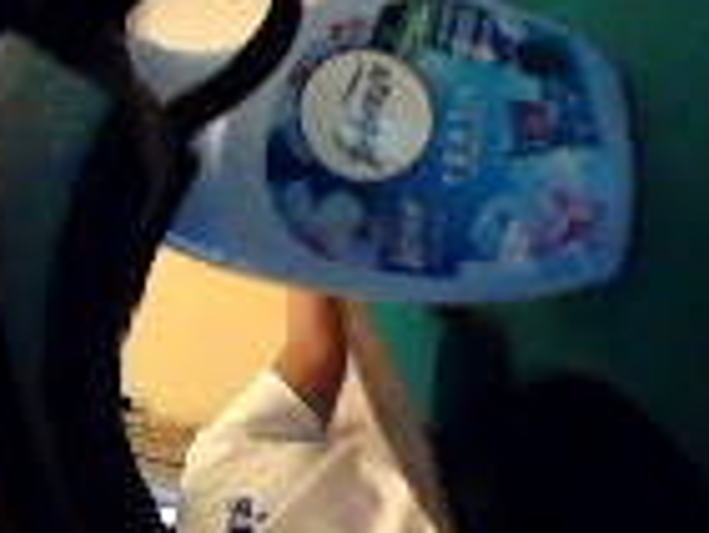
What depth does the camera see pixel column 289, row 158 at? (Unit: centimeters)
8.8 centimeters.
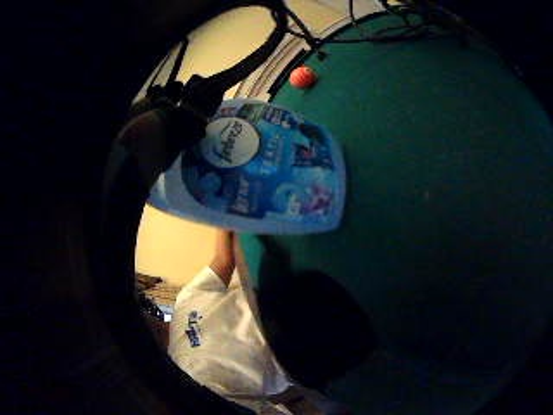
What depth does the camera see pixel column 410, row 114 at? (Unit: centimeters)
7.3 centimeters.
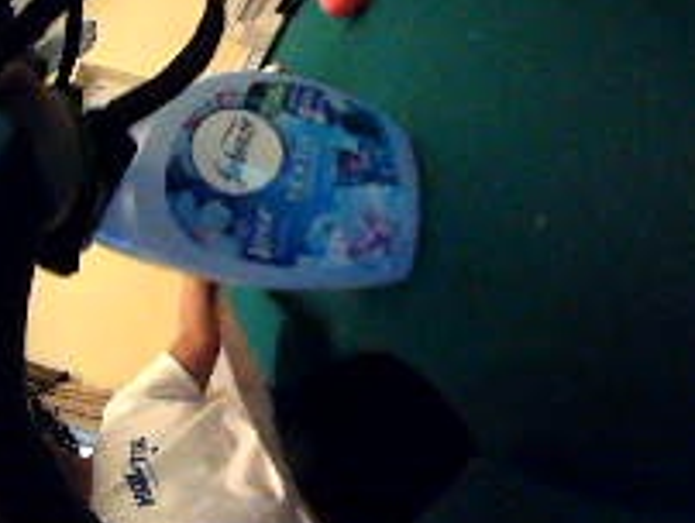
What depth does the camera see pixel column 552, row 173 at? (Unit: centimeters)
7.2 centimeters.
